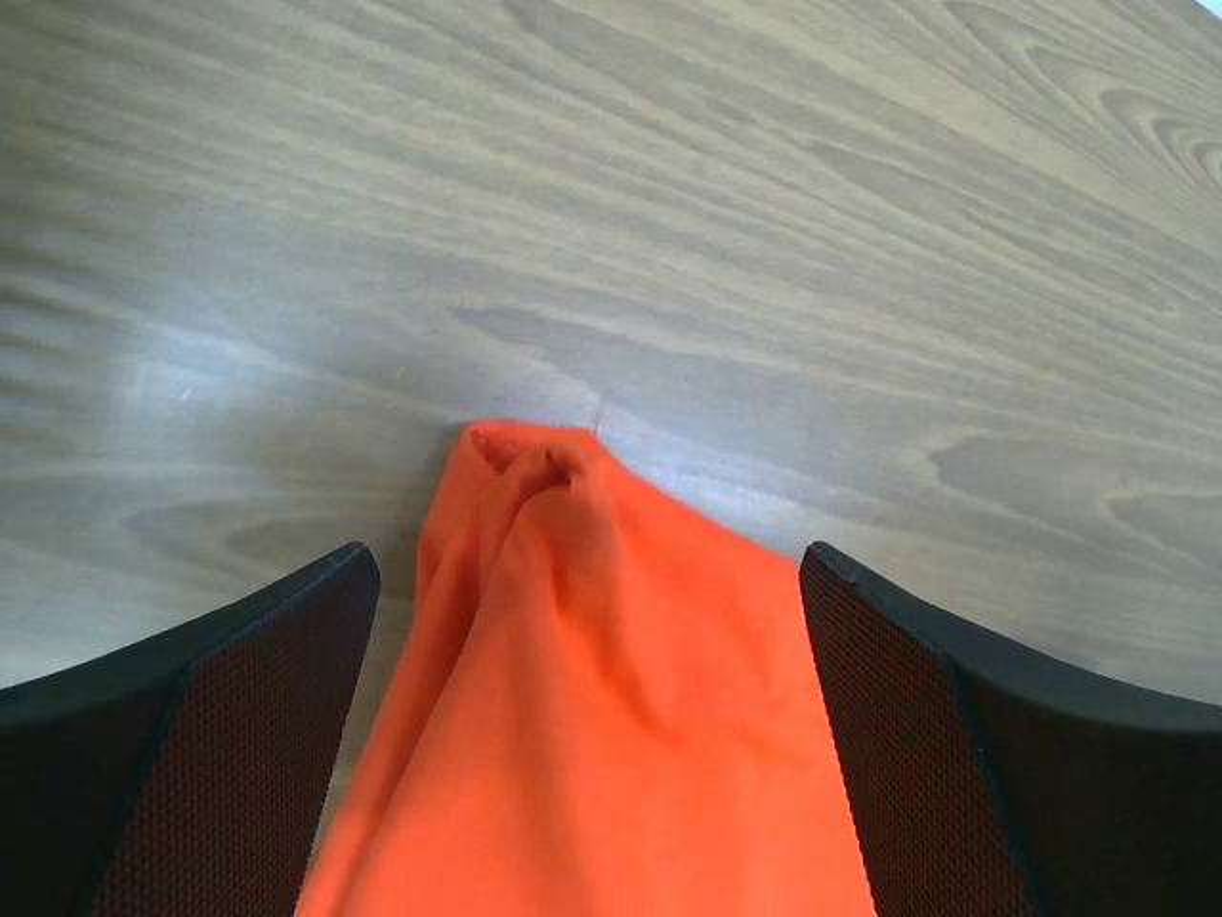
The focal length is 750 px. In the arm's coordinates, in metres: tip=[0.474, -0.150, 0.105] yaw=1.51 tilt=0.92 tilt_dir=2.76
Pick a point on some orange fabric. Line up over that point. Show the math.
Orange fabric: at (600, 740)
Where the gripper would land: (511, 534)
Gap right in the picture ≈ 0.026 m
Gap up in the picture ≈ -0.059 m
Picture right, in the arm's axes = (cos(yaw), sin(yaw)) = (cos(1.51), sin(1.51)) = (0.061, 0.998)
Picture up, in the arm's axes = (-sin(yaw), cos(yaw)) = (-0.998, 0.061)
Move = gap right * picture right + gap up * picture up = 0.026 * (0.061, 0.998) + (-0.059) * (-0.998, 0.061) = (0.060, 0.022) m
New position = tip + move = (0.474, -0.150) + (0.060, 0.022) = (0.534, -0.128) m
Length of the move = sqrt(0.060^2 + 0.022^2) = 0.064 m
Lined up already (within 0.02 m)? 0.064 >= 0.02, so no
